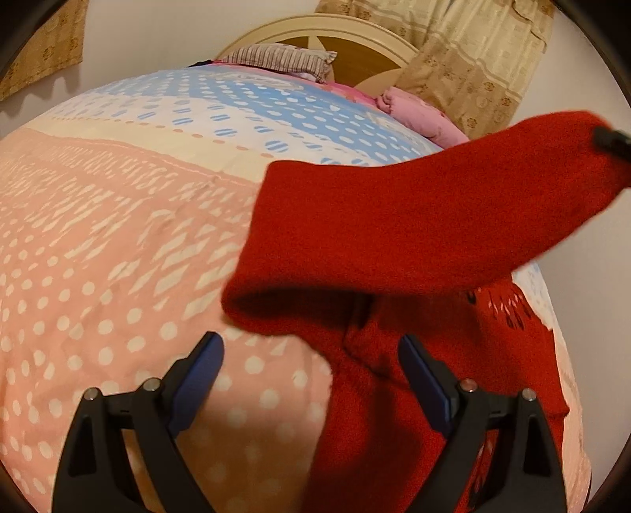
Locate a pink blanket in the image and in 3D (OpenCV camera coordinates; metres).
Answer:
[418, 115], at (0.490, -0.691, 0.832)

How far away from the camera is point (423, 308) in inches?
6.10

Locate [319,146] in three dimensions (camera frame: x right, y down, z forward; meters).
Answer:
(0.015, -0.167, 0.296)

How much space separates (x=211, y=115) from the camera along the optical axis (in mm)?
270

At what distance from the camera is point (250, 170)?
0.676 feet

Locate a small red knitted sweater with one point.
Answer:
[394,253]

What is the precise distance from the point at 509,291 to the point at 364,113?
2.253 ft

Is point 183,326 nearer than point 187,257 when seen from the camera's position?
Yes

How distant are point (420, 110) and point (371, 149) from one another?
0.794 metres

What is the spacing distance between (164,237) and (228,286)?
64mm

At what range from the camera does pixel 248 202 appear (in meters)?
0.177

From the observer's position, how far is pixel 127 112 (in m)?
0.229

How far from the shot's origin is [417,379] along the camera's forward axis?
3.32 inches

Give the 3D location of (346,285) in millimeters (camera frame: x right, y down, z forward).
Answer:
(17, 6, 108)

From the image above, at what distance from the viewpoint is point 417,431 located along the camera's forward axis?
3.75 inches

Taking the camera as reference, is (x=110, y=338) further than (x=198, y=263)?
No

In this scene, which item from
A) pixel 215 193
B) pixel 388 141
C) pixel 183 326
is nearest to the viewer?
pixel 183 326

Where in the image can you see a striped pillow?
(284, 59)

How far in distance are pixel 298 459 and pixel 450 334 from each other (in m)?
0.133

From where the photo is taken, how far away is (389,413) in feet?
0.335
